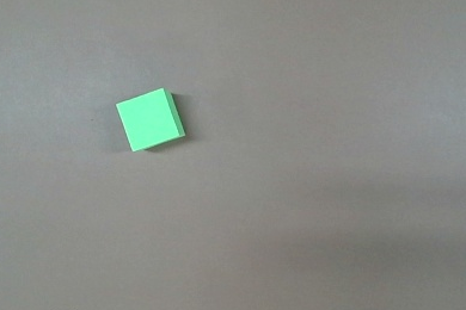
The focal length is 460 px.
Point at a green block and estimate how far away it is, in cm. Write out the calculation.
Pixel: (151, 121)
Edge pixels: (125, 128), (176, 111)
Size in the image = √((176 − 125)² + (128 − 111)²) = 54 px
Real size ≈ 6.4 cm
Depth = focal length × real size ÷ size in the image = 460 × 6.4 ÷ 54 = 54.5 cm
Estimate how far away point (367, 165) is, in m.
0.621
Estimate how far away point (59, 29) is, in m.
0.603
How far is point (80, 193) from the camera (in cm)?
61.8
